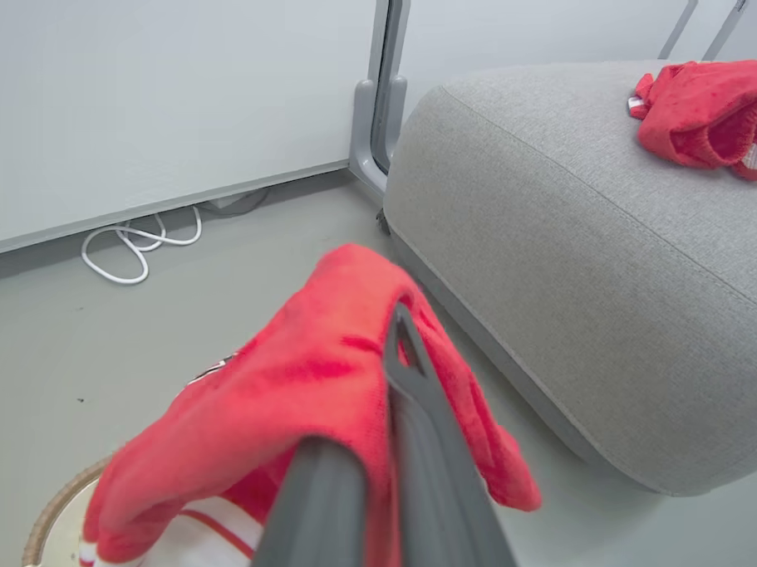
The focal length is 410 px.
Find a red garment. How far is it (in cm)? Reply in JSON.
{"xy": [718, 109], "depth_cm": 34.6}
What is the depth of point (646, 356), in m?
0.36
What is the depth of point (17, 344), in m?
0.55
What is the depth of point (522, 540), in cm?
46.8
